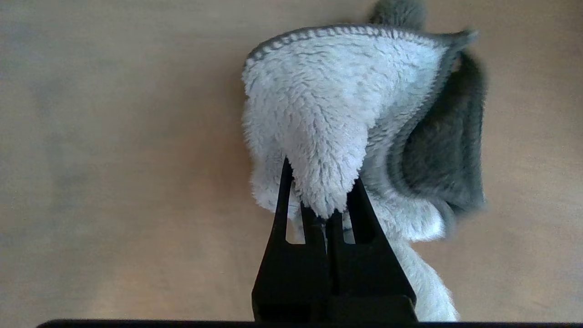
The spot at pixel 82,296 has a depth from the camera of 15.7 cm.
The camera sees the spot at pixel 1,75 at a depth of 13.6 cm.
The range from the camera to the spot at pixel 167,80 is 14.9 cm.
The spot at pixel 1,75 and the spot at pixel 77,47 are 3.5 cm apart.
